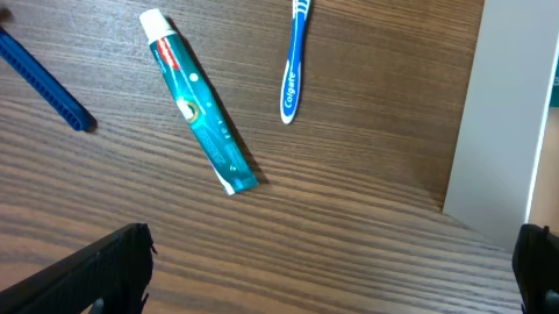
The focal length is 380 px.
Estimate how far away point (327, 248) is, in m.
0.29
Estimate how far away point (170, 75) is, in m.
0.26
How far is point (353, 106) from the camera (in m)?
0.30
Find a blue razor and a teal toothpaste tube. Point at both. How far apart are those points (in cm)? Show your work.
Blue razor: pixel (7, 48), depth ≈ 25.7 cm
Teal toothpaste tube: pixel (196, 102), depth ≈ 26.4 cm
Difference across the image ≈ 13.4 cm
Depth difference = 26.4 − 25.7 = 0.7 cm
Total distance = √(difference across the image² + depth difference²) = √(13.4² + 0.7²) = 13.4 cm
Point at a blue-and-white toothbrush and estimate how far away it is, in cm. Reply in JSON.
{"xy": [302, 2], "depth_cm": 28.3}
